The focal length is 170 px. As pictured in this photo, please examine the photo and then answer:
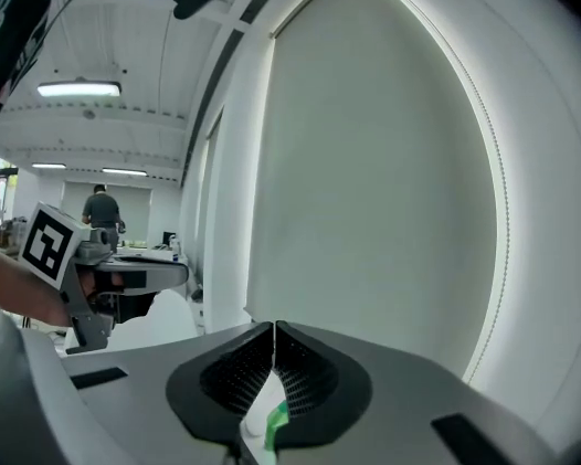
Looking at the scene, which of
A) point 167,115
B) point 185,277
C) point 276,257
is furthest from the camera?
point 167,115

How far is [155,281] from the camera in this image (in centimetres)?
13.7

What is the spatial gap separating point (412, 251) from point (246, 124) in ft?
2.945

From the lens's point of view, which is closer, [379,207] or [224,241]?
[379,207]

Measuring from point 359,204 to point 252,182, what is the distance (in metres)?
0.580

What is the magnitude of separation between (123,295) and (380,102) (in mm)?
584

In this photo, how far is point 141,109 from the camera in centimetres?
184.8

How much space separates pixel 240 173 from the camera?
29.98 inches

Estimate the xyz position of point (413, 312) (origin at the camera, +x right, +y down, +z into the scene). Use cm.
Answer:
(22.6, 14.0, 25.4)

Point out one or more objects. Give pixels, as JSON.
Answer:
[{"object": "person", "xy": [99, 208]}, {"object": "green bottle", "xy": [273, 429]}]

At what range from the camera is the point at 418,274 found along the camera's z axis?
259 millimetres

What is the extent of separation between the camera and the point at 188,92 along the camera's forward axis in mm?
1781

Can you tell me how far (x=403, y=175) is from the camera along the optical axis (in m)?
0.288

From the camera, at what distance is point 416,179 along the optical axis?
269 millimetres

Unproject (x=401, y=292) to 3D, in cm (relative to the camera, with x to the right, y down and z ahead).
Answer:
(21.0, 10.9, 27.8)

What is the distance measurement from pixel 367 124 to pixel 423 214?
0.249m

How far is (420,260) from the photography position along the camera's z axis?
0.849 feet
